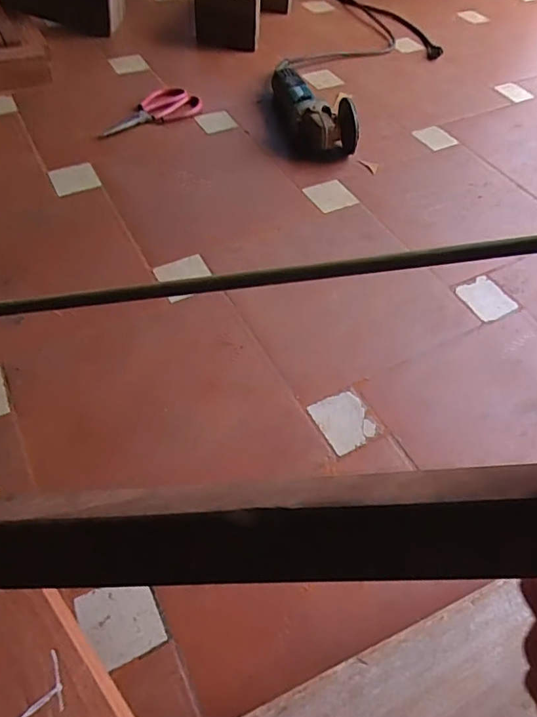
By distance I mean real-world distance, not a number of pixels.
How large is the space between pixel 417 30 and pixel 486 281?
2.780ft

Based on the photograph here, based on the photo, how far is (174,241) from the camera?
0.732m

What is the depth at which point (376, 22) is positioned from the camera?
1.208 meters

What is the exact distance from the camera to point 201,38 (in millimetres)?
1109

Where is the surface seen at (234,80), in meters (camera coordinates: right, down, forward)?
(-0.074, -0.604, 1.051)

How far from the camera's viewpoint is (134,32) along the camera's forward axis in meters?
1.133

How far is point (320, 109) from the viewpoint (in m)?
0.845

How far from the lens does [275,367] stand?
611mm

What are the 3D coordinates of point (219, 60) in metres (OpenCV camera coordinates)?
(-0.111, -0.670, 1.089)

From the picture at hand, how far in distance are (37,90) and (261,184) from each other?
1.705 ft

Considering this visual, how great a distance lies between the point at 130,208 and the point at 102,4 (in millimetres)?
642

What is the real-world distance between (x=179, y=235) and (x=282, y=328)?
0.234m

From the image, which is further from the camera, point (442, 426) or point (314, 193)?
point (314, 193)

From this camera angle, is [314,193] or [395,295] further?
[314,193]

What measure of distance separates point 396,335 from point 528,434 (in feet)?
0.653

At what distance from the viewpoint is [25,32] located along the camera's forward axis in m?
1.016

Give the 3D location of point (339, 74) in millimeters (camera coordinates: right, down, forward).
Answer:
(160, -636, 1084)

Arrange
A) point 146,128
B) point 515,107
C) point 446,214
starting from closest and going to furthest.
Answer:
point 446,214 → point 146,128 → point 515,107

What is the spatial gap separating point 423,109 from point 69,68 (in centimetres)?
73.7

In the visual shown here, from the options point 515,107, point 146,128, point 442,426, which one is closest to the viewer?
point 442,426

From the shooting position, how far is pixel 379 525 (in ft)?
0.539

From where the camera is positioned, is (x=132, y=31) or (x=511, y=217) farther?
(x=132, y=31)

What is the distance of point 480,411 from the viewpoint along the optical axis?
602 millimetres
